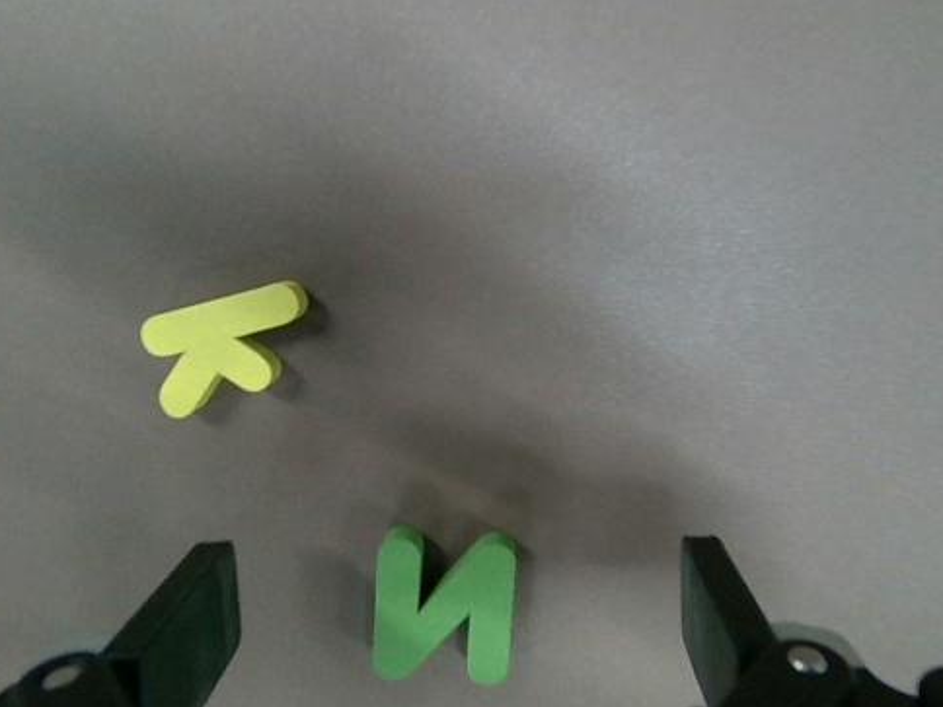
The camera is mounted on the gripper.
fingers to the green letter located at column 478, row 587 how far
0.9 centimetres.
